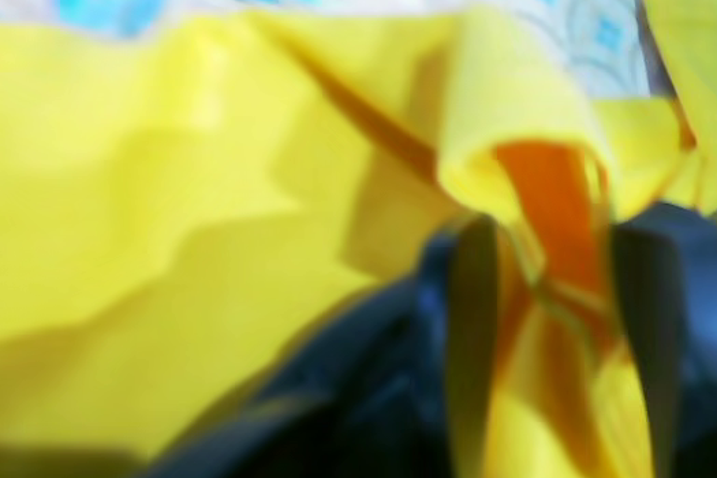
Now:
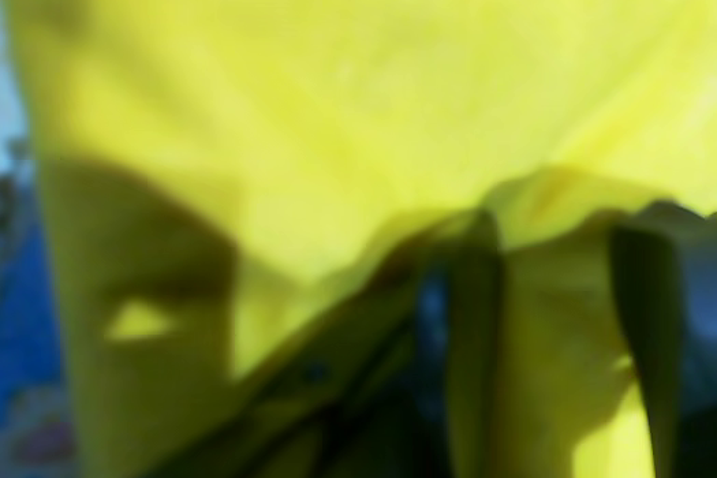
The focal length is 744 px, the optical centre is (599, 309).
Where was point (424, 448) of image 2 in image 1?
on the gripper
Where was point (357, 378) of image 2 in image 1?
on the gripper
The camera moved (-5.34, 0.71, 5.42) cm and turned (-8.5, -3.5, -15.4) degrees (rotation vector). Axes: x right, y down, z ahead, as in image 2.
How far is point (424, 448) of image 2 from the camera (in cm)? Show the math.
Match in image 1: it moves with the camera, so can't triangulate
Estimated depth ≈ 8.9 cm
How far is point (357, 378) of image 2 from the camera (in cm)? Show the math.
Match in image 1: it moves with the camera, so can't triangulate
Estimated depth ≈ 8.2 cm
